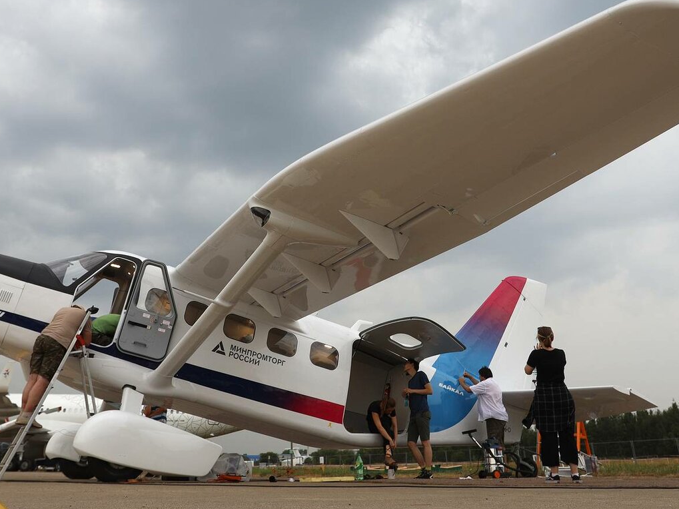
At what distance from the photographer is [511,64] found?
4.56 m

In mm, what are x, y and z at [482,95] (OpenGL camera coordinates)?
(1047, 1177, -4768)

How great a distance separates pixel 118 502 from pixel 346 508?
52.2 inches

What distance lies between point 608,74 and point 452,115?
3.60 feet

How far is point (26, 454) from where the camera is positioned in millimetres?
15000

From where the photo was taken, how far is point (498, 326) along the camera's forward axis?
12271 mm

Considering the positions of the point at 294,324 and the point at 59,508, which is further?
the point at 294,324

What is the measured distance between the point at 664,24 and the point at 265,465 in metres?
30.7

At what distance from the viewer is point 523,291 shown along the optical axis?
42.1 ft

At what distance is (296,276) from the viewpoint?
7746 millimetres

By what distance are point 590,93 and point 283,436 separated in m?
6.02

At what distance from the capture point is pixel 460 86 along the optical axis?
15.6ft

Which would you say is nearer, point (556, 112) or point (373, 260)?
point (556, 112)

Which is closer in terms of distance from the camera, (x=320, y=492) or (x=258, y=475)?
(x=320, y=492)

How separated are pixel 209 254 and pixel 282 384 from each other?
208 centimetres

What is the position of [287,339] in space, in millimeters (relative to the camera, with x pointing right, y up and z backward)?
(-711, -1139, -8553)

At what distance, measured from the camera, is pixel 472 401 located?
11019 mm

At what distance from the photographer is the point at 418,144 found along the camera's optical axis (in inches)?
207

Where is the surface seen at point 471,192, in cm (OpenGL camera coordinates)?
(121, 58, -600)

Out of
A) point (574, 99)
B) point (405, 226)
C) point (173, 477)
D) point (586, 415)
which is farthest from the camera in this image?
point (586, 415)

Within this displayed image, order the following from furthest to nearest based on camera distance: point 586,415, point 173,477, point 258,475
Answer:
point 258,475, point 586,415, point 173,477

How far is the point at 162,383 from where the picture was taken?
721cm

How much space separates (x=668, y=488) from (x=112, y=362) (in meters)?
5.49
